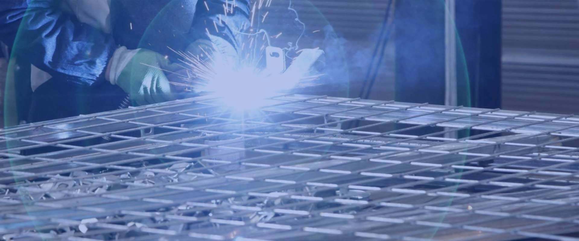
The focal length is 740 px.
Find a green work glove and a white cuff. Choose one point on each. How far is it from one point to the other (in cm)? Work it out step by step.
Green work glove: pixel (141, 75), depth ≈ 184.5 cm
White cuff: pixel (118, 63), depth ≈ 179.9 cm
Gap in the image plane ≈ 5.3 cm
Depth gap = 184.5 − 179.9 = 4.6 cm
Distance = √(gap in the image plane² + depth gap²) = √(5.3² + 4.6²) = 7.0 cm
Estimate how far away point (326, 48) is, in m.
2.16
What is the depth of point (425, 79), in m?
1.83
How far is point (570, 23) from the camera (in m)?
2.08
